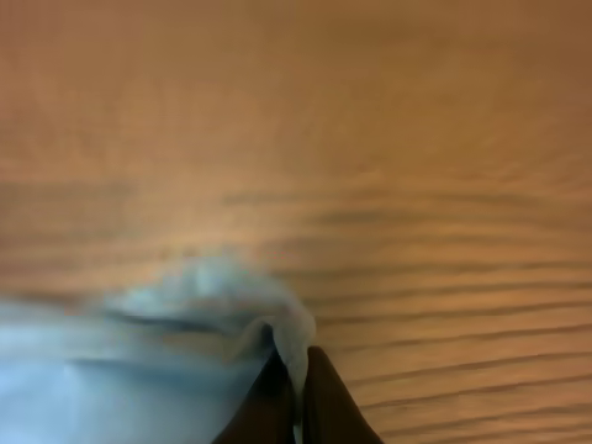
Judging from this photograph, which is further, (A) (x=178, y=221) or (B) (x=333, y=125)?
(B) (x=333, y=125)

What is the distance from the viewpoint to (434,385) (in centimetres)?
16.0

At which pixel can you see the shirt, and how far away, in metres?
(165, 382), 0.142 metres

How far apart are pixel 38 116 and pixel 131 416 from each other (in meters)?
0.119

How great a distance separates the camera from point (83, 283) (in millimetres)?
146

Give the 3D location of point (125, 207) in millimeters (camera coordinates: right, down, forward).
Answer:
(-66, -6, 155)

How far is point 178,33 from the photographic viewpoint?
177 millimetres

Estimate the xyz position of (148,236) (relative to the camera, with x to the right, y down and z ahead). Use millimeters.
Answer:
(-57, 5, 154)

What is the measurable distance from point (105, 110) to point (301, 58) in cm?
8.9

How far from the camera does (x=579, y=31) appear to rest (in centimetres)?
22.2

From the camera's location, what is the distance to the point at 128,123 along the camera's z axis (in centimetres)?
16.3

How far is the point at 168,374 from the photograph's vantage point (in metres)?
0.143

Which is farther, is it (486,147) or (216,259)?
(486,147)

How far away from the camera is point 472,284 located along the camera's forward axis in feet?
0.571

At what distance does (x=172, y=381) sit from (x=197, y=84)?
0.395ft

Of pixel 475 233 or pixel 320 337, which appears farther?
pixel 475 233

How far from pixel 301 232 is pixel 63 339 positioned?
0.312ft

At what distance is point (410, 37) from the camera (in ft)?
0.655
